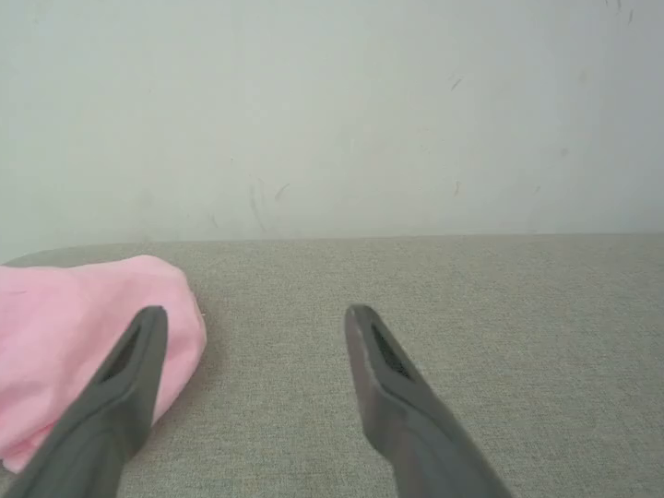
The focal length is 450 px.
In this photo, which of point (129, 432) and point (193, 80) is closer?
point (129, 432)

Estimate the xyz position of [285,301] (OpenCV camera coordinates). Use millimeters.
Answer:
(-38, 42, 358)

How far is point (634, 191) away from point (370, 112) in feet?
1.238

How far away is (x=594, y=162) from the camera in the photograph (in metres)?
0.617

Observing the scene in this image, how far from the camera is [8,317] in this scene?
0.753ft

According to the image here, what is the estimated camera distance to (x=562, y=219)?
0.660 m

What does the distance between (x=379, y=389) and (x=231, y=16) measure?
19.34 inches

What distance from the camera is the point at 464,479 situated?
63 mm

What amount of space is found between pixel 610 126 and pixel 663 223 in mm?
188

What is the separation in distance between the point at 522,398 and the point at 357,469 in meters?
0.111

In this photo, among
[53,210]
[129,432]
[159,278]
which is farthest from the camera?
[53,210]

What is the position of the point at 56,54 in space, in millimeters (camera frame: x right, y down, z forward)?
(-305, -216, 466)

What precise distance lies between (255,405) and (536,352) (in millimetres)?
187

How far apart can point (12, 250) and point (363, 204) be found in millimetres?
499

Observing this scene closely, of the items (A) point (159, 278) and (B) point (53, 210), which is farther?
(B) point (53, 210)

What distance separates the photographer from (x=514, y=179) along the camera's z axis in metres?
0.619

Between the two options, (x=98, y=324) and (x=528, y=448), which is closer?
(x=98, y=324)

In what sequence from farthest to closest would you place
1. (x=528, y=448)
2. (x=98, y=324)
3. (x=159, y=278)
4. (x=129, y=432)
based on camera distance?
(x=159, y=278) > (x=528, y=448) > (x=98, y=324) > (x=129, y=432)

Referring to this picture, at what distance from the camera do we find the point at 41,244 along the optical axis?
0.591 metres

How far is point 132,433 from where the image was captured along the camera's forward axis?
78 mm

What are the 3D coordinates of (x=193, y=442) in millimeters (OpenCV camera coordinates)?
(-78, 108, 243)

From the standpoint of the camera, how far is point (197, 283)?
0.381 meters

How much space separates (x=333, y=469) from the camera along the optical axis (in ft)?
0.767
